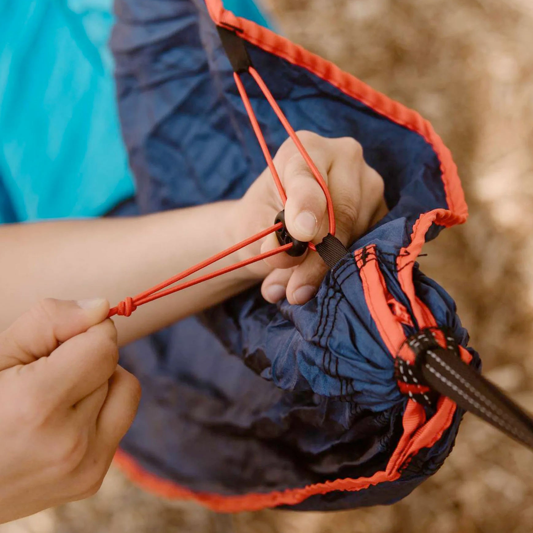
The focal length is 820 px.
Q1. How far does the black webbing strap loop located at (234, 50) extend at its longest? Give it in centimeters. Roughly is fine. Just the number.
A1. 4

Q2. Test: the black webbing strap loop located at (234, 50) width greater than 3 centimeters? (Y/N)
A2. N.

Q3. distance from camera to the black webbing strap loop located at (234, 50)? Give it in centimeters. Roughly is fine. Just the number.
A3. 58

